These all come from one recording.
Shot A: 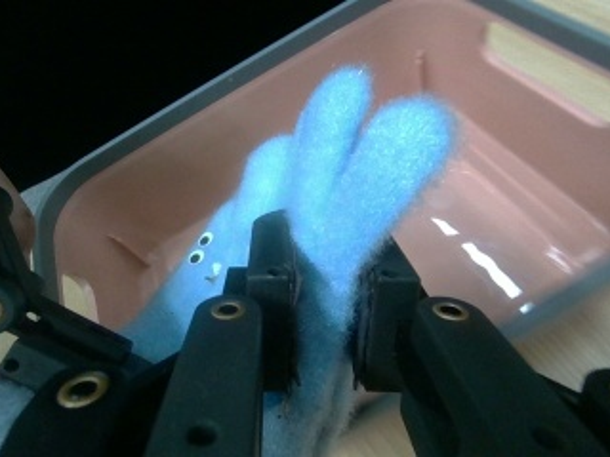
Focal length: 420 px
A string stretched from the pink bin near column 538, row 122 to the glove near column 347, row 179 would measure 18.1 cm.
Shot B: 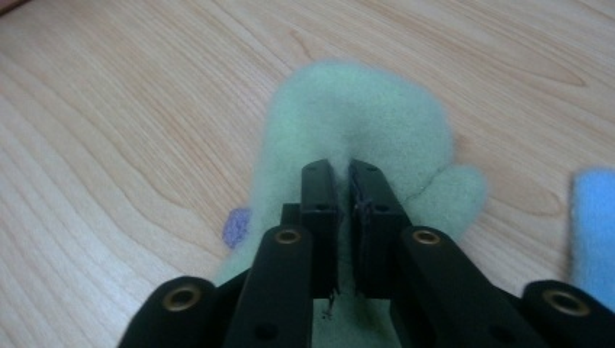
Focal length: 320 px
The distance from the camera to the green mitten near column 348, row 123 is 10.6 cm.
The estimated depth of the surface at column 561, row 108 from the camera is 13.3 cm.
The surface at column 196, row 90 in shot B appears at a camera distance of 14.3 cm.
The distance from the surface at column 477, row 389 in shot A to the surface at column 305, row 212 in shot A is 4.8 cm.
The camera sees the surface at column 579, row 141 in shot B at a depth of 12.6 cm.
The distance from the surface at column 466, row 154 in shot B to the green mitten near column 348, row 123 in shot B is 5.4 cm.
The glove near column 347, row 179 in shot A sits 8.6 cm from the camera.
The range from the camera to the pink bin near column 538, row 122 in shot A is 22.2 cm.
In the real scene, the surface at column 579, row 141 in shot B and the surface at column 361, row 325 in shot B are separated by 11.9 cm, point to point.
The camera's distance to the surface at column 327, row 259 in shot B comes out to 7.6 cm.
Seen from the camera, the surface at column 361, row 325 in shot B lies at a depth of 7.8 cm.
